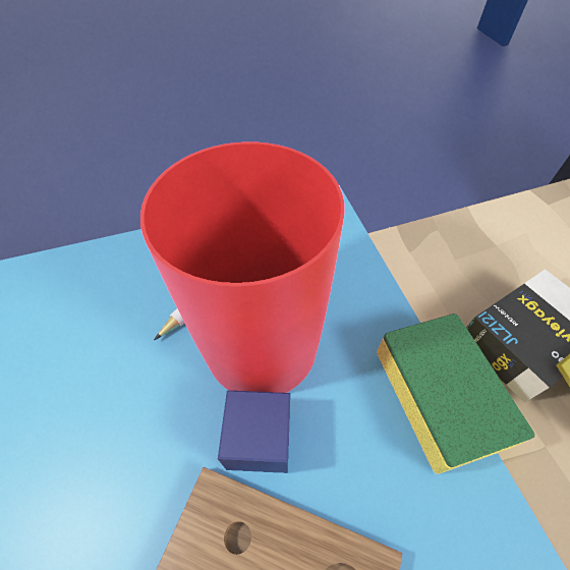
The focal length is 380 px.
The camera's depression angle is 55 degrees.
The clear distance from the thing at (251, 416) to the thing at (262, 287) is 0.7cm.
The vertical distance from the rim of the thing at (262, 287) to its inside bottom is 17.1cm.
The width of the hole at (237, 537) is 1.9cm.
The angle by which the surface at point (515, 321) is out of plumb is 90 degrees.
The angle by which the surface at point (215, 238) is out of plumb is 1 degree.
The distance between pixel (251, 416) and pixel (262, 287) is 13.0cm.
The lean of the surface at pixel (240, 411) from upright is 90 degrees.
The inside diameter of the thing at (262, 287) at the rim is 10.8cm.
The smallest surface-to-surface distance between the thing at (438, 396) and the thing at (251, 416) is 9.2cm.
